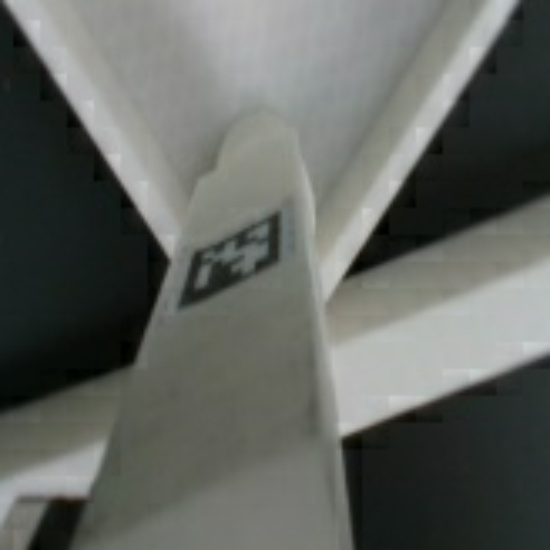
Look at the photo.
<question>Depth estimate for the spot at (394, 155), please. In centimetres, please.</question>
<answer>17.4 cm</answer>
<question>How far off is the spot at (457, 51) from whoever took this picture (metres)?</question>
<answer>0.171 m</answer>
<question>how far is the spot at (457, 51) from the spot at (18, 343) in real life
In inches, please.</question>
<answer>6.5 in</answer>
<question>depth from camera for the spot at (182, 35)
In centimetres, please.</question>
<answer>18.2 cm</answer>
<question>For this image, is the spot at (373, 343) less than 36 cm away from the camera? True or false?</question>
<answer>True</answer>
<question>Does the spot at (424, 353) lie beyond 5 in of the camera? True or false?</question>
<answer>True</answer>
